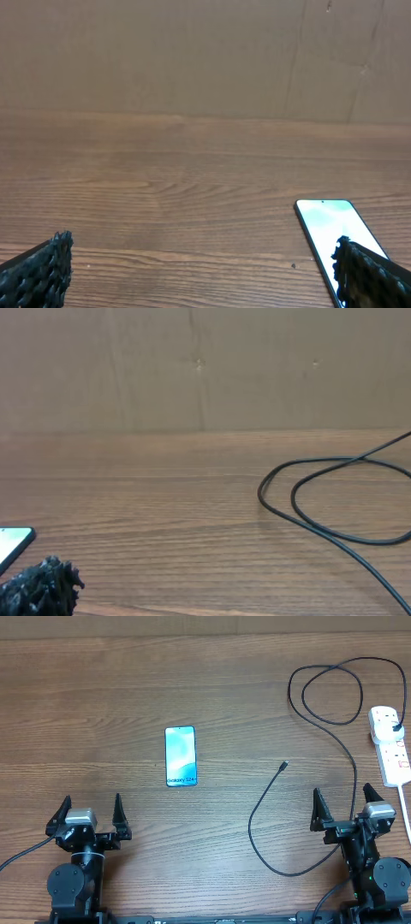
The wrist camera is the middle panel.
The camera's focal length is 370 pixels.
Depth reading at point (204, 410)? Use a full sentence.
The estimated depth of point (204, 410) from the camera is 642 millimeters.

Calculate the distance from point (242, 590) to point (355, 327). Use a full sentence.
Between point (242, 590) and point (355, 327), the distance is 417 millimeters.

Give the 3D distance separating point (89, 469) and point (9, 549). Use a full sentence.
The segment joining point (89, 469) and point (9, 549) has a length of 183 millimeters.

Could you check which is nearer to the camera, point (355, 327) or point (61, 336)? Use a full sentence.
Of point (61, 336) and point (355, 327), the one nearer the lens is point (355, 327).

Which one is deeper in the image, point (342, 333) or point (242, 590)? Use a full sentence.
Given point (242, 590) and point (342, 333), the farther one from the lens is point (342, 333).

